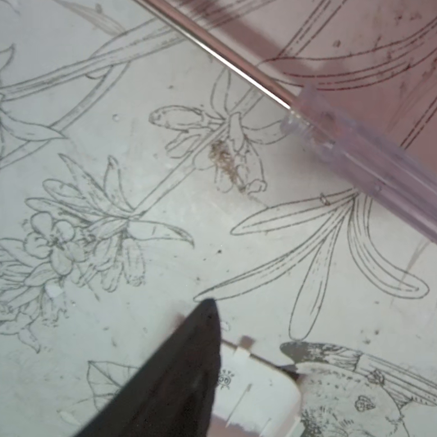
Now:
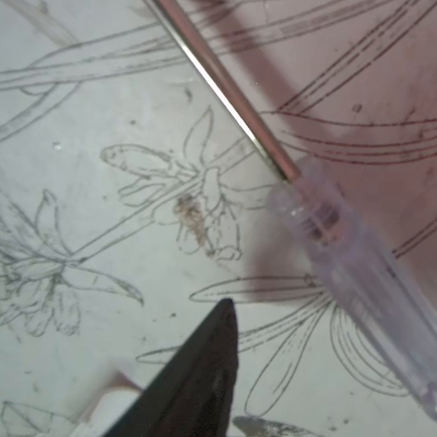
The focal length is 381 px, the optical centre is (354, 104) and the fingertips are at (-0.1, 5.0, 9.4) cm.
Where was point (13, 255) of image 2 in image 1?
[89, 218]
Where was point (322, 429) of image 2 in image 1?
[358, 343]
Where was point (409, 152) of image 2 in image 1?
[383, 72]
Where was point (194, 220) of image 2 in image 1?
[226, 161]
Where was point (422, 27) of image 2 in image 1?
out of view
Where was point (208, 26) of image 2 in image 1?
[217, 0]
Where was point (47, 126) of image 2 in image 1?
[107, 102]
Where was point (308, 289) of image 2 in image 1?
[324, 208]
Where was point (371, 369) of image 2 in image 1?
[388, 275]
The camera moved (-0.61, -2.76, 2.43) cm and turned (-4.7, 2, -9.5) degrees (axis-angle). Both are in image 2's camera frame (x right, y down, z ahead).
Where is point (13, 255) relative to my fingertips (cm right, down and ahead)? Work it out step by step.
Same point in image 1: (89, 218)
Lens distortion: small
Corrected for the turn = (89, 218) rotated by (4.7, -2, 9.5) degrees = (60, 141)
Parallax in y = 141 − 255 = -114 px
Pixels from centre = 141 − 104 = 37 px
Depth = (focal length × move down − pixels from centre × move ahead) ÷ parallax = (381 × (-2.76) − 37 × 2.43) ÷ (-114) = (-1051.56 − 89.91) ÷ (-114) = -1141.47 ÷ (-114) = 10.0 cm
Right of the camera ≈ -9.0 cm
Down from the camera ≈ 3.7 cm
Offset = (right, down, depth) − fingertips = (-9.0, 3.7, 10.0) − (-0.1, 5.0, 9.4) = (-8.9, -1.3, 0.6) cm
Between the fingers? no
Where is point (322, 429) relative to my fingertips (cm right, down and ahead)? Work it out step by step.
Same point in image 1: (358, 343)
Lens distortion: small
Corrected for the turn = (358, 343) rotated by (4.7, -2, 9.5) degrees = (310, 298)
Parallax in y = 298 − 429 = -131 px
Pixels from centre = 298 − 104 = 194 px
Depth = (focal length × move down − pixels from centre × move ahead) ÷ parallax = (381 × (-2.76) − 194 × 2.43) ÷ (-131) = (-1051.56 − 471.42) ÷ (-131) = -1522.98 ÷ (-131) = 11.6 cm
Right of the camera ≈ -1.0 cm
Down from the camera ≈ 9.3 cm
Offset = (right, down, depth) − fingertips = (-1.0, 9.3, 11.6) − (-0.1, 5.0, 9.4) = (-0.9, 4.3, 2.2) cm
Between the fingers? no
